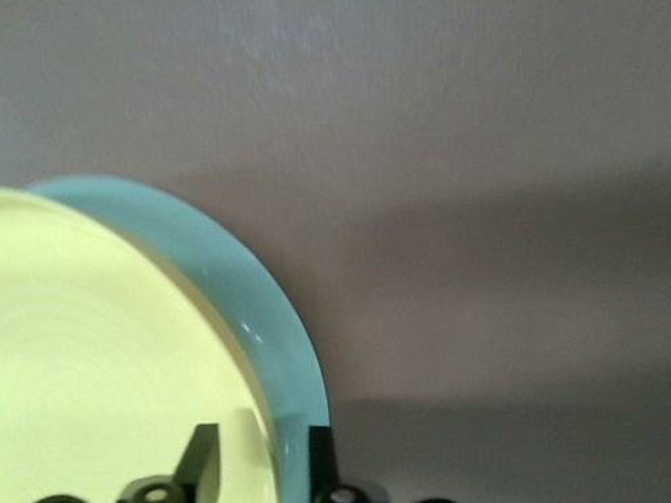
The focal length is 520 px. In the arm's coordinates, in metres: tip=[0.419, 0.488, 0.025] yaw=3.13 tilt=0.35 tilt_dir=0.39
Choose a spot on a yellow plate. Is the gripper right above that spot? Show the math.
Yellow plate: at (43, 362)
Where the gripper would land: (269, 454)
Gap right in the image: about -0.100 m
Gap up in the image: about 0.013 m
Image right, in the arm's axes = (cos(yaw), sin(yaw)) = (cos(3.13), sin(3.13)) = (-1.000, 0.012)
Image up, in the arm's axes = (-sin(yaw), cos(yaw)) = (-0.012, -1.000)
Move = gap right * image right + gap up * image up = -0.100 * (-1.000, 0.012) + 0.013 * (-0.012, -1.000) = (0.100, -0.014) m
New position = tip + move = (0.419, 0.488) + (0.100, -0.014) = (0.519, 0.474) m
Distance to move = sqrt(0.100^2 + (-0.014)^2) = 0.101 m
Lined up (within 0.02 m)? 0.101 >= 0.02, so no
